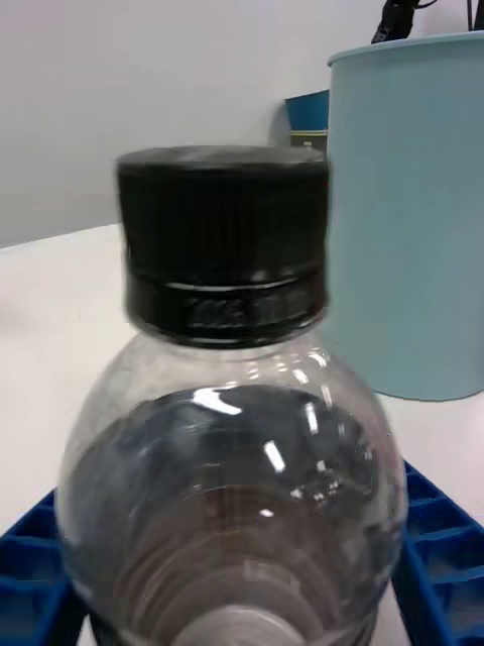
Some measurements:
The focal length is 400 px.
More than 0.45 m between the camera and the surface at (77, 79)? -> Yes.
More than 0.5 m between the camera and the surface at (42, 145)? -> Yes.
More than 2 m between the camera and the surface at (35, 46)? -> No.
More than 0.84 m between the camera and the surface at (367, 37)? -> Yes.
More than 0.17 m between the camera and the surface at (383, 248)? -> Yes.
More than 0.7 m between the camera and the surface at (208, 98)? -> Yes.
